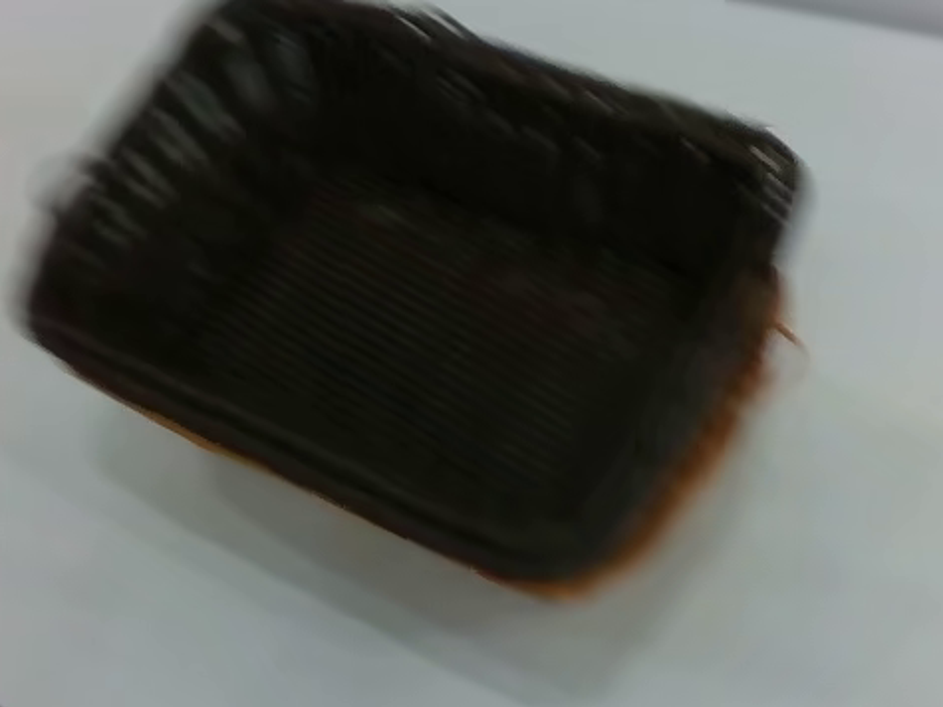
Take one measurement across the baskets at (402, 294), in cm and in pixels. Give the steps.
True size ~ 22.3 cm
Endpoints: (330, 499), (492, 44)
Size in the image = sqrt((492 - 330)**2 + (499 - 44)**2) = 483 px
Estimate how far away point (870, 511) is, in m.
0.58
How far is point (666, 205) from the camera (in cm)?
55.4
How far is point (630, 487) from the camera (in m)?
0.45
